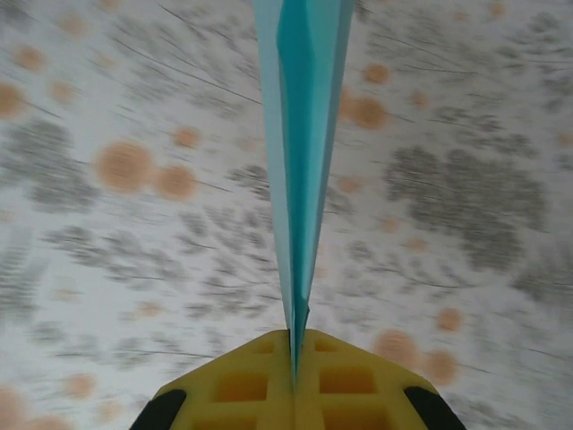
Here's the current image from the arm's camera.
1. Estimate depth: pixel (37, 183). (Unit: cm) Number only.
26.4
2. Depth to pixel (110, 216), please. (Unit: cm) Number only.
26.7
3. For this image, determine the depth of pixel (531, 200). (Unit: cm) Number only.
31.4
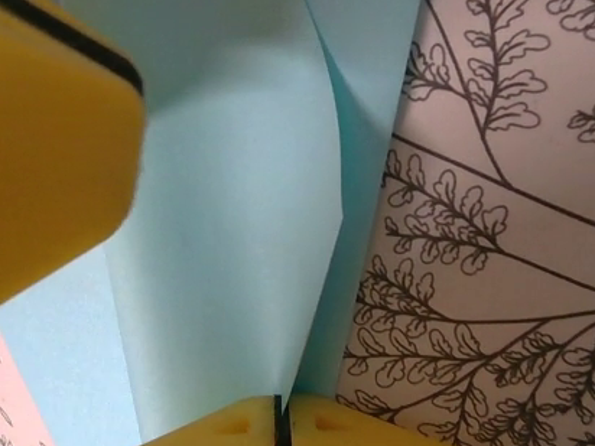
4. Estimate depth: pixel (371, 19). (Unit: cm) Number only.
7.3
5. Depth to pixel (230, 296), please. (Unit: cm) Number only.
9.4
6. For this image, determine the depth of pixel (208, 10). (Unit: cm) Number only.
8.3
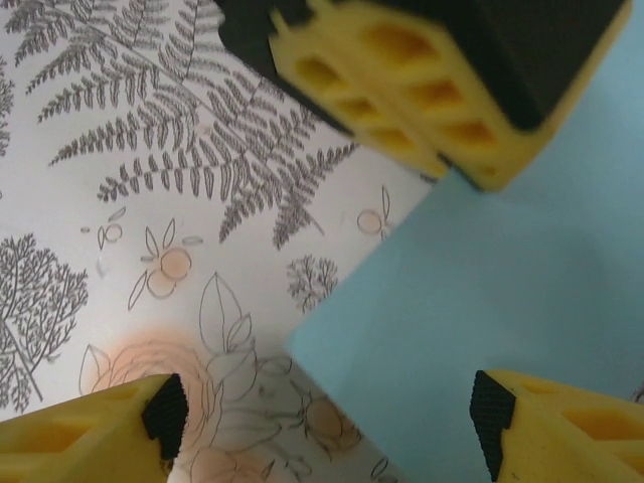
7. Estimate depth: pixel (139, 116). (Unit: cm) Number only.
14.2
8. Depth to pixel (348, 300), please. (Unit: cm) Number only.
12.9
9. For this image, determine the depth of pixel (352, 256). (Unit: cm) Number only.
13.3
